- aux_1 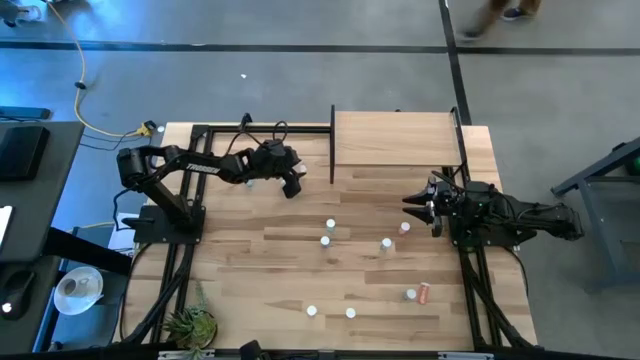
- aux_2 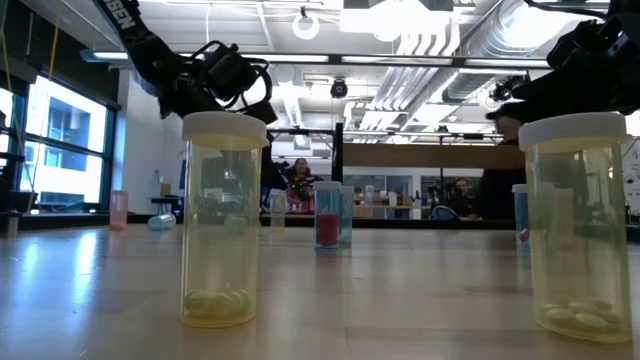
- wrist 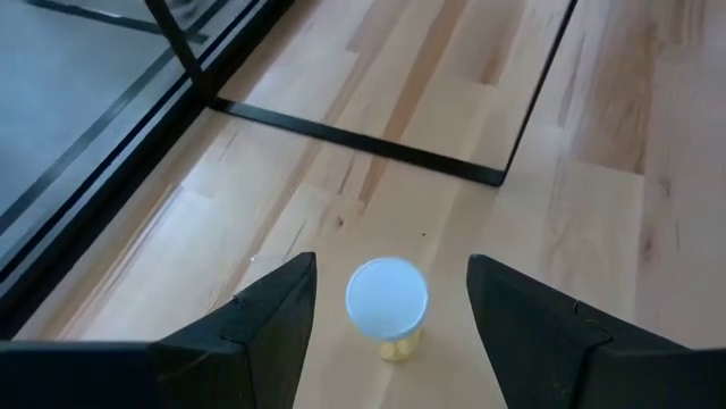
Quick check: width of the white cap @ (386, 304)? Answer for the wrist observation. 2.5cm
